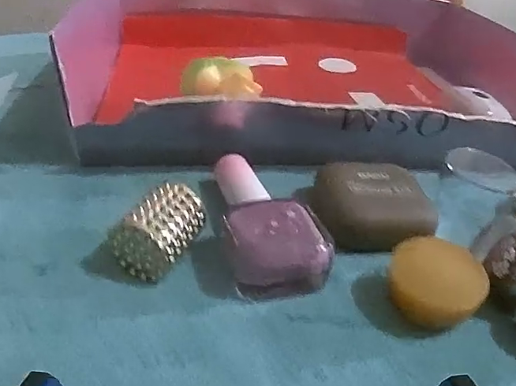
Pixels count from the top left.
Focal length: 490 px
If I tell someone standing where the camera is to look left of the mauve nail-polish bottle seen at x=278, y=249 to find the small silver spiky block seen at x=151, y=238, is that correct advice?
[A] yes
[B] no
A
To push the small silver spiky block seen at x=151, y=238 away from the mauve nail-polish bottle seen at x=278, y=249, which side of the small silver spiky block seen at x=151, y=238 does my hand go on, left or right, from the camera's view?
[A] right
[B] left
A
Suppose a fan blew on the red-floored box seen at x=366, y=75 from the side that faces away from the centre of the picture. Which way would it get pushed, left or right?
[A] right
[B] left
B
